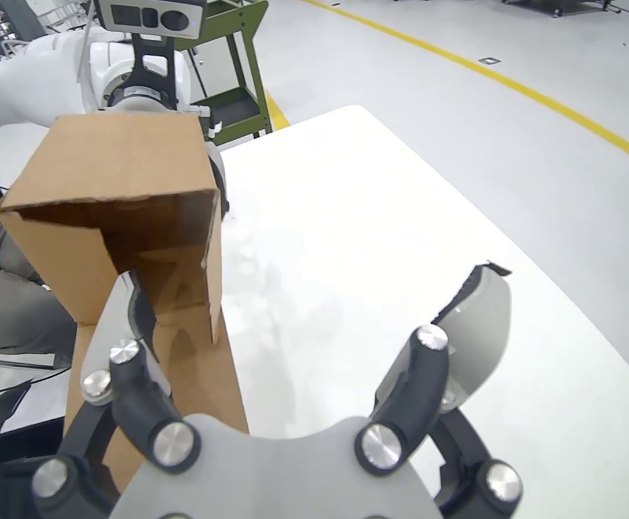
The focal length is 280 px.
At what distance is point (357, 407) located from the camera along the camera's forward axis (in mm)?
289

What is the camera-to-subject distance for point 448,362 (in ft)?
0.246

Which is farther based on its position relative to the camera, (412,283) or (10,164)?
(10,164)

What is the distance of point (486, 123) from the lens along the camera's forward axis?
1.496 m

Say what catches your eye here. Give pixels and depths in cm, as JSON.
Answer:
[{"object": "white table", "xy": [363, 203], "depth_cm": 44.8}]

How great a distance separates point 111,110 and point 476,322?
0.279 metres

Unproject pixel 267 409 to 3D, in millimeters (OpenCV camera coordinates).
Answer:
(-54, 164, 297)

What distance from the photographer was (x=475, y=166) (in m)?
1.330

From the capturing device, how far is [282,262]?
40.3 cm

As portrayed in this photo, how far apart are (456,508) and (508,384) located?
282 millimetres

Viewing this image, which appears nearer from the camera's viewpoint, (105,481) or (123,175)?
(105,481)

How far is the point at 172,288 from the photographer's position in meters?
0.173

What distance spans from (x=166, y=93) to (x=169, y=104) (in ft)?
0.038

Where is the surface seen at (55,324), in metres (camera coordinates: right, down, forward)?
(-0.590, 0.150, 0.548)

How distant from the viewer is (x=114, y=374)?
0.072 m

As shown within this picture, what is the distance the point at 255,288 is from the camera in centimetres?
38.5

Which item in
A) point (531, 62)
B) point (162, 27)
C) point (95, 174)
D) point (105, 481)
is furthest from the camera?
point (531, 62)

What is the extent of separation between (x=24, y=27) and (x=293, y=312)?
176.55 inches
